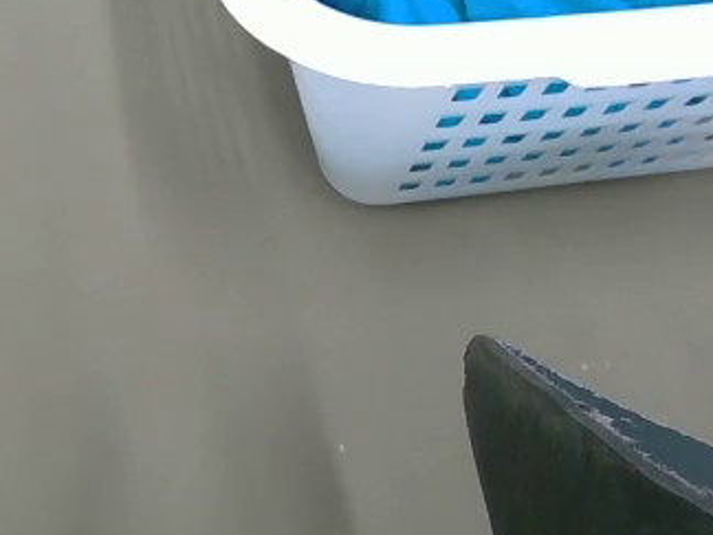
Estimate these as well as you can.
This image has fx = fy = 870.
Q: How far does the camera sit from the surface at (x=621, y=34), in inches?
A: Roughly 6.7in from the viewpoint.
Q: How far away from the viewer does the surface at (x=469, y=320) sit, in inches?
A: Its depth is about 10.1in.
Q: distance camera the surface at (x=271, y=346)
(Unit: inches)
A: Roughly 9.6in from the viewpoint.
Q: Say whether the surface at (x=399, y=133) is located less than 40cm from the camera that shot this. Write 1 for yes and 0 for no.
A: 1
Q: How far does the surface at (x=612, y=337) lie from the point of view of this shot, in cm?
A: It's 25.9cm away.
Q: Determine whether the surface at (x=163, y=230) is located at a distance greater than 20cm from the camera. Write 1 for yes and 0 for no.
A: 1
